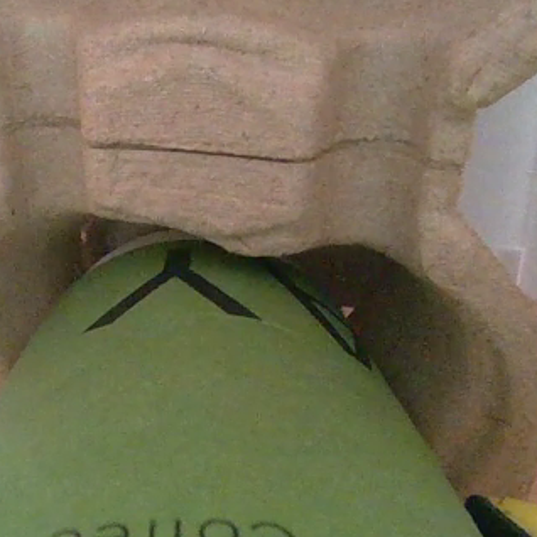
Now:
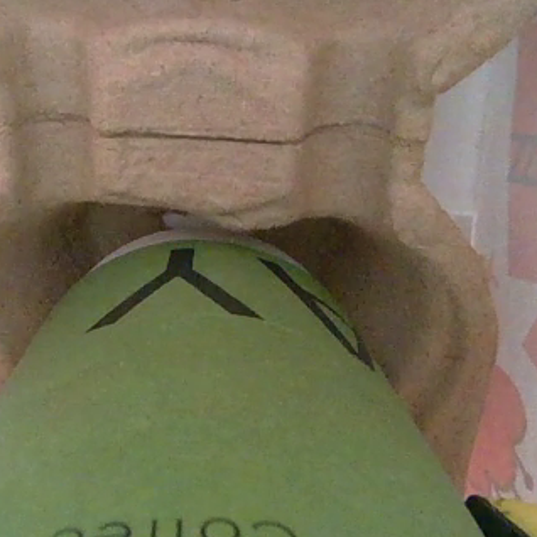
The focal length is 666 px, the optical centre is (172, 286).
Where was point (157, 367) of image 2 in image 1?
moved
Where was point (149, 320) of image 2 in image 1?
moved
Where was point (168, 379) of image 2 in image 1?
moved
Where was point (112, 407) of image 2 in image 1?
moved
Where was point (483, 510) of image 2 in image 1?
on the gripper
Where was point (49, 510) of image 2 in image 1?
on the gripper
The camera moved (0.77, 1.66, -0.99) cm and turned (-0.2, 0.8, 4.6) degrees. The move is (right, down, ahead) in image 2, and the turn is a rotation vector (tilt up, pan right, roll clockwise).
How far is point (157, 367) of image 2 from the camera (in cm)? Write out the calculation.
In image 1: it moved, so can't triangulate
Depth by eye ≈ 8.1 cm
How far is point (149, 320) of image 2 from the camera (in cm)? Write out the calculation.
In image 1: it moved, so can't triangulate
Depth by eye ≈ 9.3 cm
